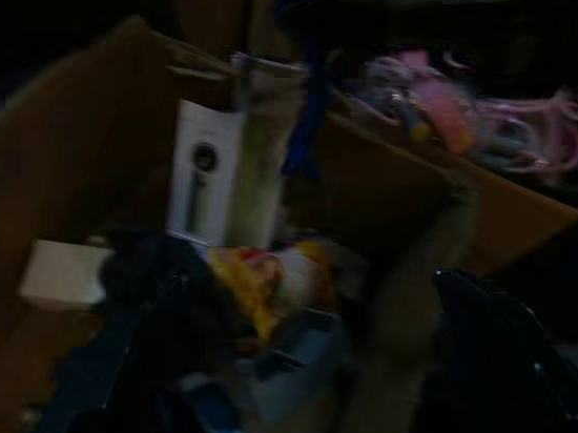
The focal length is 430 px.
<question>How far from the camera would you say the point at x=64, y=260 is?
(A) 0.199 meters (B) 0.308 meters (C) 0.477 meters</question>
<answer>B</answer>
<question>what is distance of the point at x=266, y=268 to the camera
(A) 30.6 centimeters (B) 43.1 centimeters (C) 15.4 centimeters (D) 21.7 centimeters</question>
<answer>A</answer>
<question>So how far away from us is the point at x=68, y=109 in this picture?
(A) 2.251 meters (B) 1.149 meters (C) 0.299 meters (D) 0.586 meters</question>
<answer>C</answer>
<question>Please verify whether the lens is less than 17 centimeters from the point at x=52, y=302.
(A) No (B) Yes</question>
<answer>A</answer>
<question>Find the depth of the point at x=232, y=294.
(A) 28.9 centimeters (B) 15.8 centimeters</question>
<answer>A</answer>
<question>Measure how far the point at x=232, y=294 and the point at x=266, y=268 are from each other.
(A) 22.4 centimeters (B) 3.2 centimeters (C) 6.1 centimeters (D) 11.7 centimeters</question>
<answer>B</answer>
